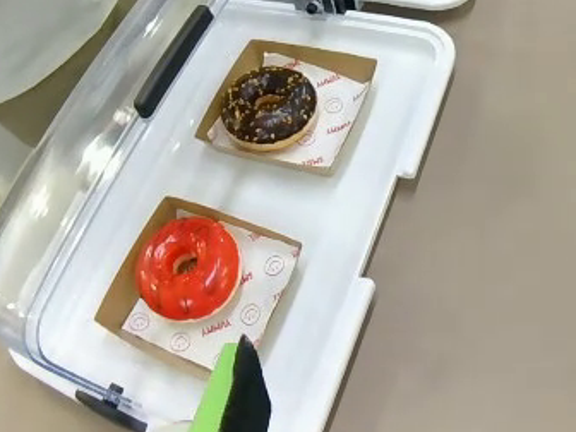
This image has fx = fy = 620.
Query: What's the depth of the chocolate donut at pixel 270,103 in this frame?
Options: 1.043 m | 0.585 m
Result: 0.585 m
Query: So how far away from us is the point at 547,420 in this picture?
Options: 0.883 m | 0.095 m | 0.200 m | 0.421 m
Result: 0.421 m
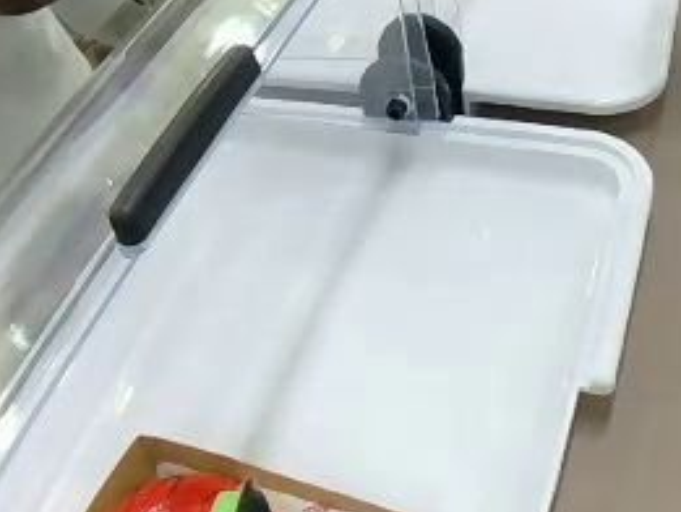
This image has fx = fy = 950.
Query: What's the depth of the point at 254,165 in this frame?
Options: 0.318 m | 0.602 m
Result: 0.602 m
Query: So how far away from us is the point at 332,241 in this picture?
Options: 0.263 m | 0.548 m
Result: 0.548 m
